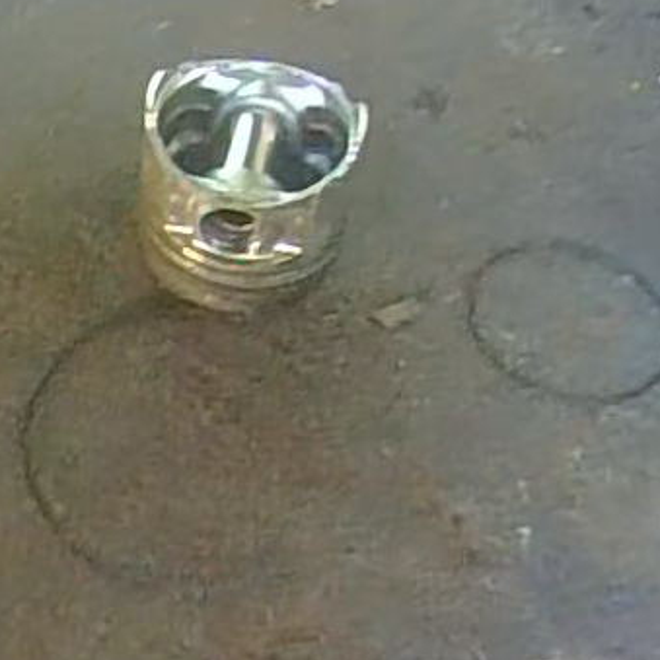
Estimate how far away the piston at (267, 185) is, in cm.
56.0
